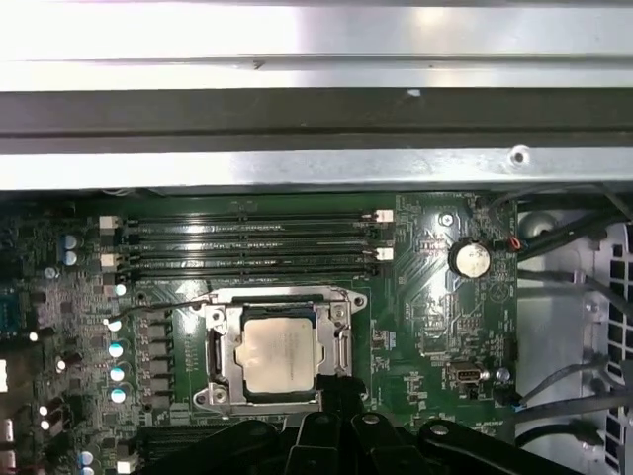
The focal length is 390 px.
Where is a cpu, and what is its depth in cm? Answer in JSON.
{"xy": [279, 357], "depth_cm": 22.6}
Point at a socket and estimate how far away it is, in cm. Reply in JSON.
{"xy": [341, 348], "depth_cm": 22.9}
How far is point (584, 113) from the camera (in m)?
0.080
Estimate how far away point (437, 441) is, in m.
0.105
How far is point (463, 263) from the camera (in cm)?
23.0
